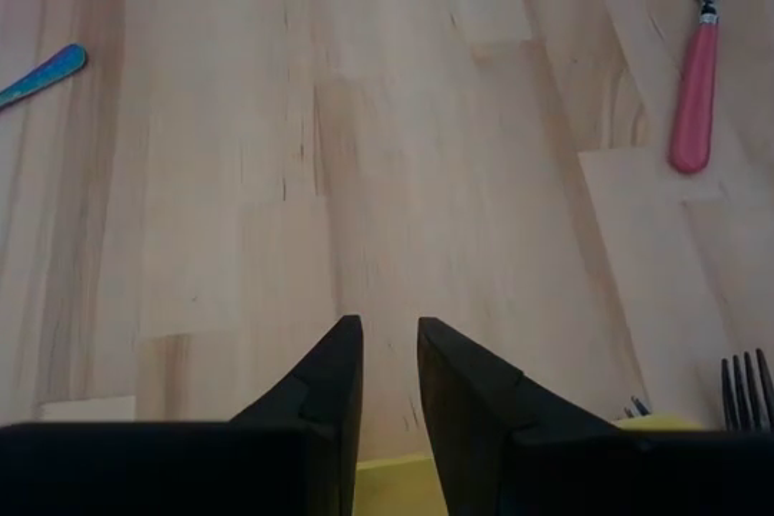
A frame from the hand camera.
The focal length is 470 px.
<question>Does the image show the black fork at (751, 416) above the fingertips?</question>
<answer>no</answer>
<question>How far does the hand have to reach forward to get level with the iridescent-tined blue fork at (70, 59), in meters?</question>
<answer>0.193 meters</answer>
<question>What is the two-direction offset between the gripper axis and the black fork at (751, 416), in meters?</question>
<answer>0.165 meters right, 0.079 meters down</answer>
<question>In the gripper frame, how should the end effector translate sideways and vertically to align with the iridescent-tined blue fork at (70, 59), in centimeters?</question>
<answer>17.7 centimeters left, 7.5 centimeters up</answer>
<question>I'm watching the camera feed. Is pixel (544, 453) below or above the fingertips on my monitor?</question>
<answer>below</answer>
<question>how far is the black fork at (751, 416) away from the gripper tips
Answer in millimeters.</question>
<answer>196 millimeters</answer>
